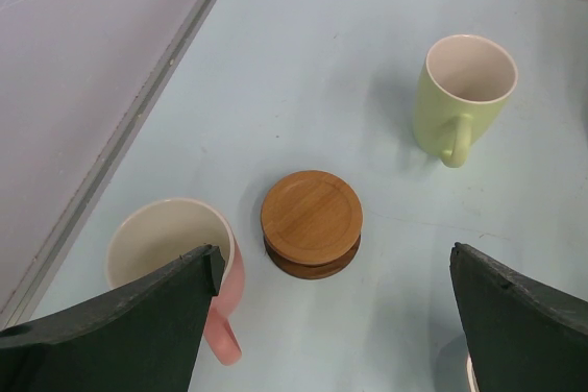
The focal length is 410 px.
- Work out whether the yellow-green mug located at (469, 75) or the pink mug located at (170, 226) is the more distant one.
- The yellow-green mug
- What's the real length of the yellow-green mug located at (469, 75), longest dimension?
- 115 millimetres
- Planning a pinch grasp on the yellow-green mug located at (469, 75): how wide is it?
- 75 millimetres
